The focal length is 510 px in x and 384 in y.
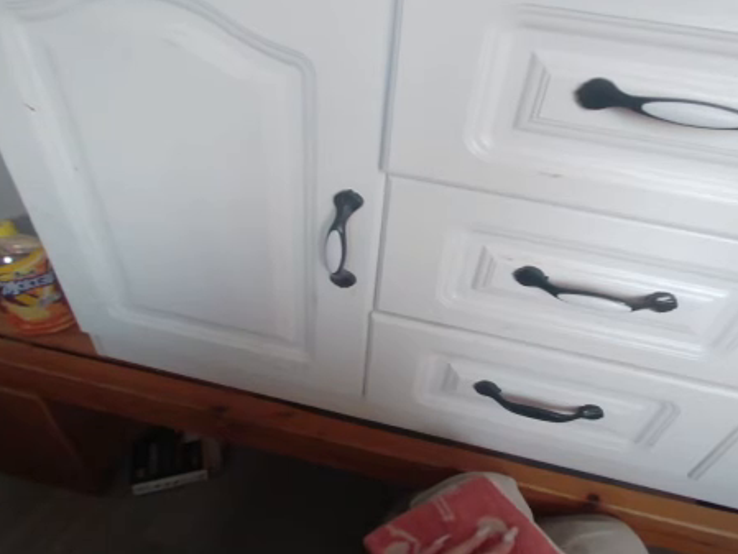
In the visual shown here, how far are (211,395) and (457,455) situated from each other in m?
0.36

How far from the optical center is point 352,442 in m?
0.69

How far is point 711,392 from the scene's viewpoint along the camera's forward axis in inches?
18.02

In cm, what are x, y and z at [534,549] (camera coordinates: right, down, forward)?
(15.5, 33.6, 47.8)

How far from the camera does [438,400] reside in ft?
2.05

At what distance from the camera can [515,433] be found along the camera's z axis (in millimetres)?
617

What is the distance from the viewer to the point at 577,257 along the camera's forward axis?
402 mm

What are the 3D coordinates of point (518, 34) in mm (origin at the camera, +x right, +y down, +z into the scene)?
(91, -198, 289)

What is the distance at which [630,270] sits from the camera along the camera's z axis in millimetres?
392

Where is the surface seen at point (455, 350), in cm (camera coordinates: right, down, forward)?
(9.3, 10.4, 54.6)

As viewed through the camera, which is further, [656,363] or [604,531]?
[604,531]

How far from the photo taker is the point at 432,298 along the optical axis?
0.50m

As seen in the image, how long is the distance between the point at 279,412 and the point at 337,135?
1.715ft

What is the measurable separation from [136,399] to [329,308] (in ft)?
1.38

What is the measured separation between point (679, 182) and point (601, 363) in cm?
25.9

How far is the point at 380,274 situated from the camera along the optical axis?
1.652ft

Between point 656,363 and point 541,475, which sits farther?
point 541,475

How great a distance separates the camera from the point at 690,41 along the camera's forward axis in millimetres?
250

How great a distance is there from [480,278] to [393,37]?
0.27 m

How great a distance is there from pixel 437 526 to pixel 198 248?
1.453ft
